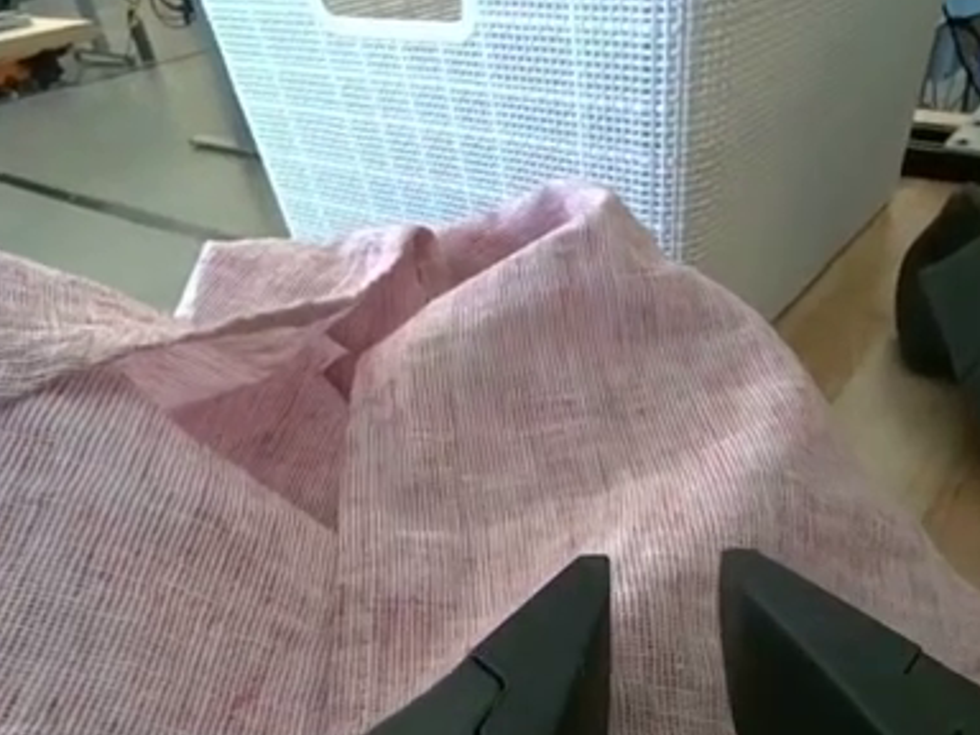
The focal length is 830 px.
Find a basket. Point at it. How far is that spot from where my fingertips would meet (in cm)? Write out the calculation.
Where the fingertips would meet: pixel (656, 590), depth ≈ 11.0 cm
Basket: pixel (440, 93), depth ≈ 35.3 cm
Ahead = object depth − fingertip depth = 35.3 − 11.0 = 24.3 cm
Right of the fingertips ≈ -7.0 cm
Down from the fingertips ≈ -17.0 cm
Straight-line distance = √(ahead² + right² + down²) = √(24.3² + (-7.0)² + (-17.0)²) = 30.5 cm
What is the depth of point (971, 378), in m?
0.344
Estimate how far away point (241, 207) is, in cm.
300.1
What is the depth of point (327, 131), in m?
0.412
